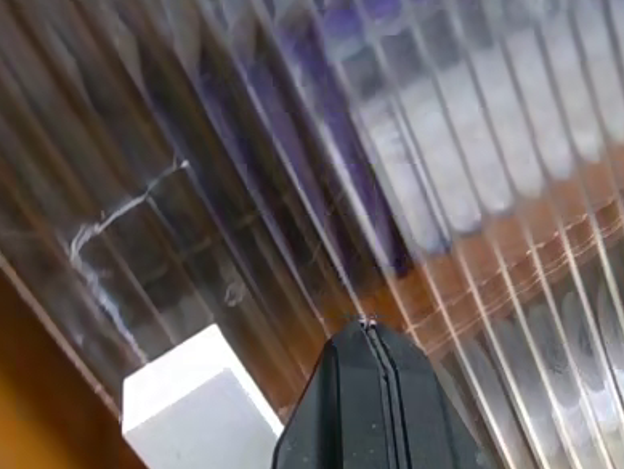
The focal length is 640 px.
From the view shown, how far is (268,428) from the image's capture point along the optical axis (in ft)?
0.263

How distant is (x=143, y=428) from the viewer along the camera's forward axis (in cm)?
7.8

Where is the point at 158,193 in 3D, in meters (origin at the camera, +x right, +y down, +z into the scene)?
(-0.028, -0.007, 0.117)

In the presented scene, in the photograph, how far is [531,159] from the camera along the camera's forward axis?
14.0 centimetres

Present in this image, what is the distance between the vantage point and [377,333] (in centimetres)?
9.4

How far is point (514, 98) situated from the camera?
136 millimetres

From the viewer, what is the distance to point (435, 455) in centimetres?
7.1

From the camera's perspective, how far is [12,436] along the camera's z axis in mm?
117

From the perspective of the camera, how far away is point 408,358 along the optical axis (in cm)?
8.8

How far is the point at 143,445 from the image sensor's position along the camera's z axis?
0.256 feet
